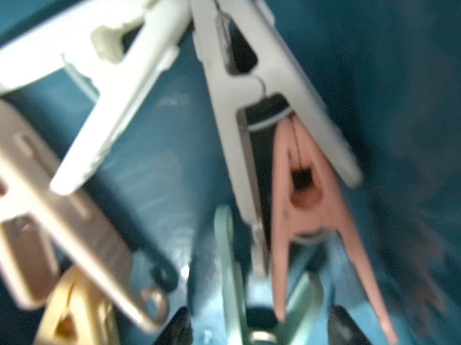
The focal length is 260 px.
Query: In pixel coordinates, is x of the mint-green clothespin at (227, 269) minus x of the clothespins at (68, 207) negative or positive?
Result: positive
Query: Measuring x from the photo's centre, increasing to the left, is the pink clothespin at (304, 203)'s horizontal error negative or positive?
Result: negative
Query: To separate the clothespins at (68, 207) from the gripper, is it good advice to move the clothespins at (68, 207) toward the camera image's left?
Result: yes
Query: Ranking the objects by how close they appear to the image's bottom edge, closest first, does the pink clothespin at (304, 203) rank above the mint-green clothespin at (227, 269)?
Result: no
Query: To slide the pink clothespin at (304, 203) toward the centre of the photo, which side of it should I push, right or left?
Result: right
